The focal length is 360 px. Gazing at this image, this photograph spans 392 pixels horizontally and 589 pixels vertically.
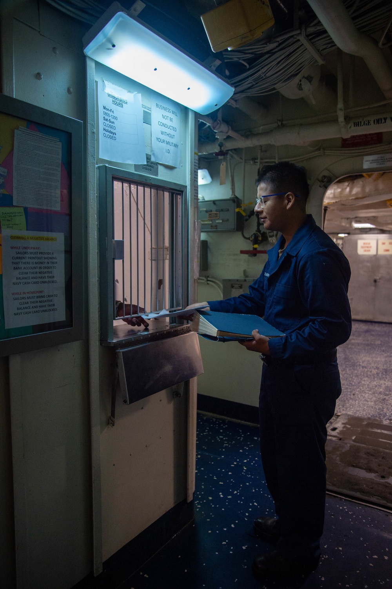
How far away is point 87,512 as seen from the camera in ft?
4.70

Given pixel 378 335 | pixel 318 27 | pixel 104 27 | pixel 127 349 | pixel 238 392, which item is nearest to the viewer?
pixel 104 27

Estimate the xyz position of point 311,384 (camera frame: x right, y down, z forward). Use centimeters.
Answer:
(50, 39, 154)

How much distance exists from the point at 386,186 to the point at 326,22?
7.01 ft

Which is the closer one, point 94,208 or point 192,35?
point 94,208

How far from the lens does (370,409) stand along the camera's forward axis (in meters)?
3.61

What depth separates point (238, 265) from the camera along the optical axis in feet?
11.1

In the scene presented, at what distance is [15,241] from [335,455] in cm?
260

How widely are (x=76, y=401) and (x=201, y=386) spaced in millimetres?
2250

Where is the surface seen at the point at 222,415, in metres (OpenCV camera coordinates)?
(0.25, 1.14, 3.38)

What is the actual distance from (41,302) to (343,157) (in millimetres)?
2616

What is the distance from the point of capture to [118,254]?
1417 millimetres

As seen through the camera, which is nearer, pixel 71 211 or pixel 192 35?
pixel 71 211

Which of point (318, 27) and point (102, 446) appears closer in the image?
point (102, 446)

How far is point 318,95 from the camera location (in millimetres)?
2602

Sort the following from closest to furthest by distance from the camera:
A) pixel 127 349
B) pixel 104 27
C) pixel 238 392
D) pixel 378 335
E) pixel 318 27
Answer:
pixel 104 27, pixel 127 349, pixel 318 27, pixel 238 392, pixel 378 335

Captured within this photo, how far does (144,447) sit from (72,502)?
387mm

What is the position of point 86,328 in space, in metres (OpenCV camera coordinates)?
(-0.42, 0.13, 1.38)

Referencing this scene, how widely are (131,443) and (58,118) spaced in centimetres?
133

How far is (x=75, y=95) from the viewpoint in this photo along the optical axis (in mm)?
1299

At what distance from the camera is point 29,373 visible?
1.21 m

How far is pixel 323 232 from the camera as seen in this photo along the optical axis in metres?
1.72

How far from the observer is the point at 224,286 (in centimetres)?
332
